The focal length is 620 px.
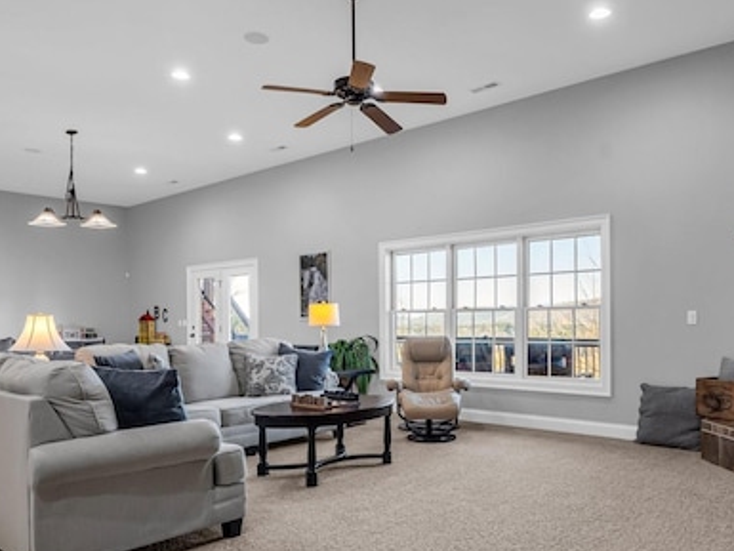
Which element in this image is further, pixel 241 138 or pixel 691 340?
pixel 241 138

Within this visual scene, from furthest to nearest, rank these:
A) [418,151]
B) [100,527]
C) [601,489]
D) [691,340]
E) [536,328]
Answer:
[418,151] → [536,328] → [691,340] → [601,489] → [100,527]

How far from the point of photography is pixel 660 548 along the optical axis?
8.97ft

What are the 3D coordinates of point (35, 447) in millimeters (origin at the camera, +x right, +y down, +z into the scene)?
(-1362, 719, 2642)

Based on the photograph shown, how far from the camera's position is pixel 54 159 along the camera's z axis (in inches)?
341

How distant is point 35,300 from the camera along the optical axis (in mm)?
10668

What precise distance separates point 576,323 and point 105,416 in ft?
14.3

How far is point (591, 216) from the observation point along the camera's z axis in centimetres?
568

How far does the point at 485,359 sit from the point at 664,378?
191cm

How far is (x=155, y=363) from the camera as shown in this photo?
14.9 ft

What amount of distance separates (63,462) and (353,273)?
17.7ft

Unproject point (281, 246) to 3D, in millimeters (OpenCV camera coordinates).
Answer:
(-1163, -368, 8829)

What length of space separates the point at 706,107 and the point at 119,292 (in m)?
9.85

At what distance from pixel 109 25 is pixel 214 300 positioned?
571cm

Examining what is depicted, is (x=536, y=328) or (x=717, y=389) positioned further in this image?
(x=536, y=328)

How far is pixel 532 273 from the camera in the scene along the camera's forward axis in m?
6.17

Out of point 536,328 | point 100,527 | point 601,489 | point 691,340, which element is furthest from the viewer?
point 536,328

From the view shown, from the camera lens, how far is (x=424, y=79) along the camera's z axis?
580cm

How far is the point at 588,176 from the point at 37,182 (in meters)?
8.17

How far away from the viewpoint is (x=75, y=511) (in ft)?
8.73

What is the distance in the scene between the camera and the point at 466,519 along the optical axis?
328cm

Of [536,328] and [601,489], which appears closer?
[601,489]

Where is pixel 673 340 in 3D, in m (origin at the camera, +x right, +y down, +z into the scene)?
(2.65, 0.56, 5.11)
